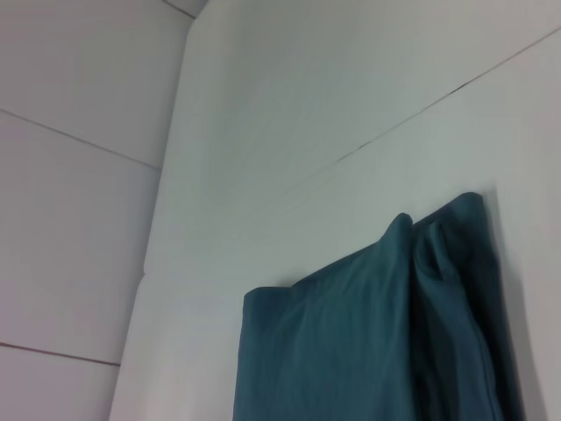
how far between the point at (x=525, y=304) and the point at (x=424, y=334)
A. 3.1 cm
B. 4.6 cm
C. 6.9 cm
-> C
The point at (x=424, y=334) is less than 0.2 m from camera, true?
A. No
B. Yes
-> A
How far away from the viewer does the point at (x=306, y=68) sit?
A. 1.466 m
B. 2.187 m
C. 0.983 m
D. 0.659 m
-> D
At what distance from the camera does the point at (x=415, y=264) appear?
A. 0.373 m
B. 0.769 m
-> A
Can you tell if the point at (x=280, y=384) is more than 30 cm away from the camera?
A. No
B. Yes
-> B
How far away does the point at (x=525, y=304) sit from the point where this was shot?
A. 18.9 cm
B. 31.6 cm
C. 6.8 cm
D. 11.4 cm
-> B
